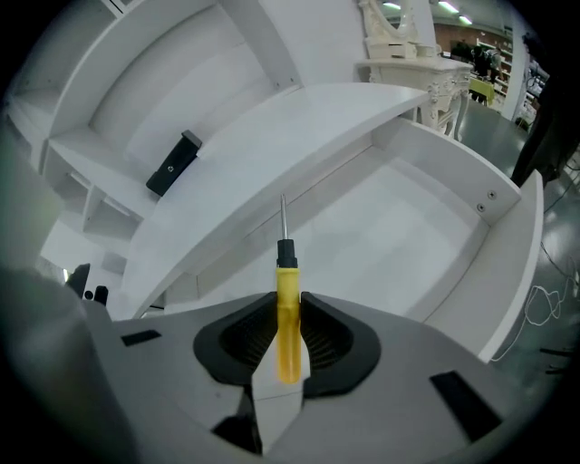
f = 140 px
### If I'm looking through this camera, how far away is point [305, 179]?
approximately 0.243 m

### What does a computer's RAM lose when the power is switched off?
The data stored in it

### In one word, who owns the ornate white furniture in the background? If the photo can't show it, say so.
Unknown

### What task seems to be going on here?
Moving a screwdriver at an open drawer

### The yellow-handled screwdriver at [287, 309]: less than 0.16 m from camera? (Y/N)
Y

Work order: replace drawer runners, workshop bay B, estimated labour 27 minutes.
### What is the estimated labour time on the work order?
The estimated labour time is 27 minutes.

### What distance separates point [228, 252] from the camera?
approximately 0.273 m

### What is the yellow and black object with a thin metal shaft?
It is a screwdriver.

